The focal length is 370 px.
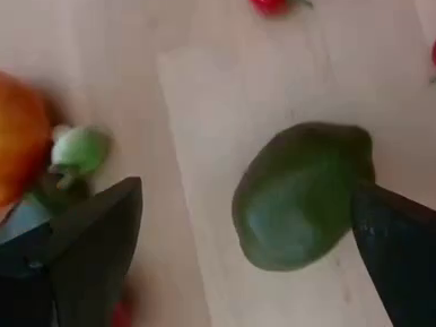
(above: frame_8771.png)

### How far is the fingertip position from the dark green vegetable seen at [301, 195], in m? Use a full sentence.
The Euclidean distance from the gripper fingertips to the dark green vegetable seen at [301, 195] is 0.049 m.

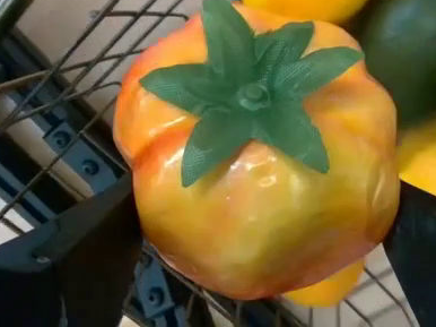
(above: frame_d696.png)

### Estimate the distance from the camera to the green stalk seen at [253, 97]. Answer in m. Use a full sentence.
The distance from the camera to the green stalk seen at [253, 97] comes out to 0.077 m.

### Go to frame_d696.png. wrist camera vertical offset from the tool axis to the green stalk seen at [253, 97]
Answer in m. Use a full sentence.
The gripper's vertical error to the green stalk seen at [253, 97], expressed in its own frame, is 0.035 m up.

